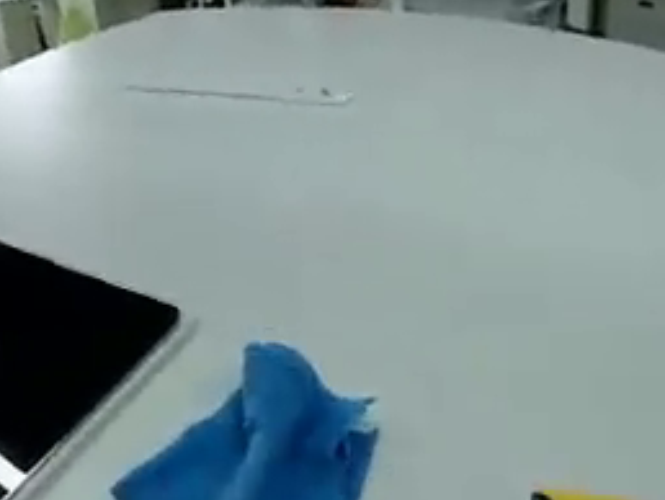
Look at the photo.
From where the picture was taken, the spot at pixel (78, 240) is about 35 centimetres away.
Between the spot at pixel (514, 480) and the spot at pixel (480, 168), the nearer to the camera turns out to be the spot at pixel (514, 480).
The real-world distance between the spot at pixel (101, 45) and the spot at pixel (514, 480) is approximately 107 centimetres.
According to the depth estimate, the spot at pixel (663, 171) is 44 centimetres from the camera.
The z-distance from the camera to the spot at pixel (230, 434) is 20 centimetres.
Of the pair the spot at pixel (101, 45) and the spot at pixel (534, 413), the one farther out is the spot at pixel (101, 45).
